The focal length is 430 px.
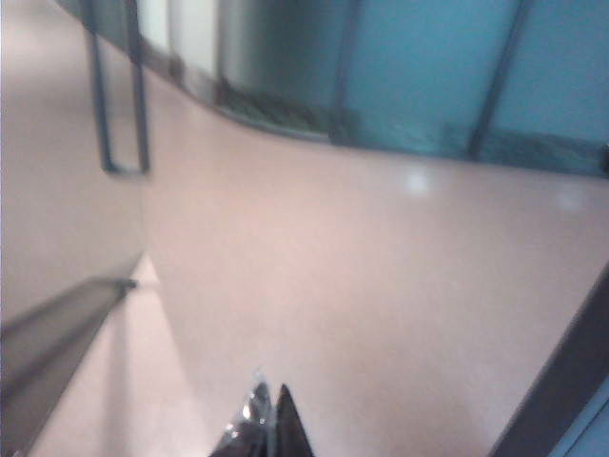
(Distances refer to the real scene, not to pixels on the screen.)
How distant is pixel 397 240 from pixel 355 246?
220 millimetres

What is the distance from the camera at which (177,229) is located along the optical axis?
1.866 metres

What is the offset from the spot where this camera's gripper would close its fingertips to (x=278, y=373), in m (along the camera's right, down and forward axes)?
(-0.091, 0.385, 1.176)

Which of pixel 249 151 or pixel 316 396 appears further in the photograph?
pixel 249 151

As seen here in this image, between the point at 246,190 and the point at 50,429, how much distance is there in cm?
140.6

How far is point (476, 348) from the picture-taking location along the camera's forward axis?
1443mm

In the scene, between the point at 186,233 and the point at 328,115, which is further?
the point at 328,115

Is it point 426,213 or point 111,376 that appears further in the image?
point 426,213

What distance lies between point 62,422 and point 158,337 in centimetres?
34.1

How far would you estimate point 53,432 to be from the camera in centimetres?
104.6

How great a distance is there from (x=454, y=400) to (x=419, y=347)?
0.206m

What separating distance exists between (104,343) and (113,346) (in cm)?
3.2

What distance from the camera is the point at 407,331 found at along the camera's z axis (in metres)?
1.482

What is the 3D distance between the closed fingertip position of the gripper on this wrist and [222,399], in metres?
1.187

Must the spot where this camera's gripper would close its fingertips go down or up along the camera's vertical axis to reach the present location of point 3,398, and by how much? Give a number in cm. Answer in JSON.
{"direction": "down", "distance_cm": 27.3}

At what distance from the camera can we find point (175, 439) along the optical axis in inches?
42.01

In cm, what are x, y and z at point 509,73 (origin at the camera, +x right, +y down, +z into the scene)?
(122.9, -97.4, 271.3)

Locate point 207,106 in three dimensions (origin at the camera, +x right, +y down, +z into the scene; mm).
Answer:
(-797, -940, 3296)

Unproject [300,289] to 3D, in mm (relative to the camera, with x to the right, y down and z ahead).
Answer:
(-47, 226, 1617)

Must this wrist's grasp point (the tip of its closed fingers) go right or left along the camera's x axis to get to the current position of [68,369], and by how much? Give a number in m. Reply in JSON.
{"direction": "left", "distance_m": 0.609}

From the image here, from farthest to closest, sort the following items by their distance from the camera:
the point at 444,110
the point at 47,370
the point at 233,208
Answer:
the point at 444,110 → the point at 233,208 → the point at 47,370

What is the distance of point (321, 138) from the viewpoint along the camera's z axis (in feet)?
9.818

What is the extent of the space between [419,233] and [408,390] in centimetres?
96.6

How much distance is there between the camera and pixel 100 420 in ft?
3.573

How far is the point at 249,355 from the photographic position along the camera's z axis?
132.1cm

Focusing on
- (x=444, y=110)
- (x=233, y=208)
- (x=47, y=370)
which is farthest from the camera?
(x=444, y=110)

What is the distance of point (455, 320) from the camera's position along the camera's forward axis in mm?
1559
